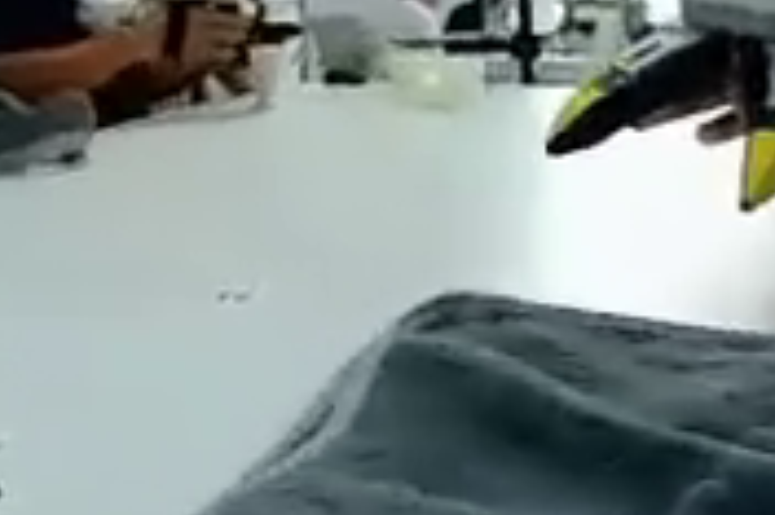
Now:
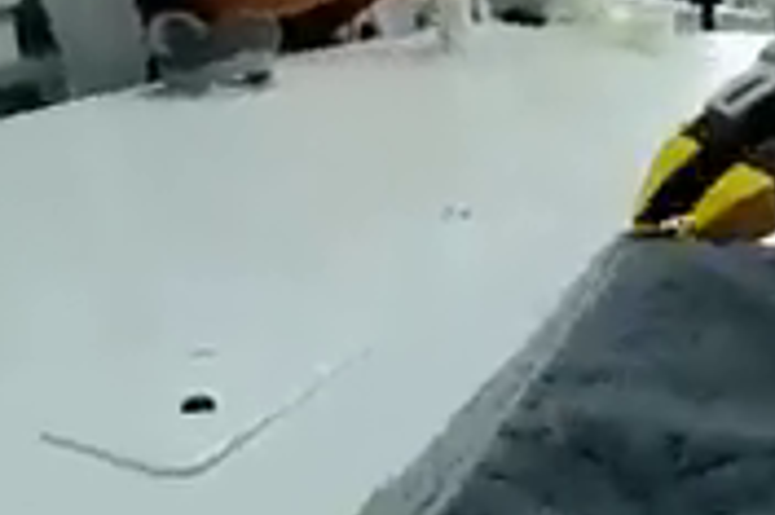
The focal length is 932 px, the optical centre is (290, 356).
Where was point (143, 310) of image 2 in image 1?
out of view
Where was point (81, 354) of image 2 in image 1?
out of view
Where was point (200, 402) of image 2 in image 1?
out of view
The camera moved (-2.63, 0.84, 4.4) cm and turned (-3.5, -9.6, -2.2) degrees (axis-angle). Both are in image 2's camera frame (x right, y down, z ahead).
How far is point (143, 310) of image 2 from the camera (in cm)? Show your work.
Same point in image 1: out of view, so can't triangulate
Depth by eye: about 35.6 cm
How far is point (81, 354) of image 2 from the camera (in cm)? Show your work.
Same point in image 1: out of view, so can't triangulate
Depth by eye: about 32.0 cm
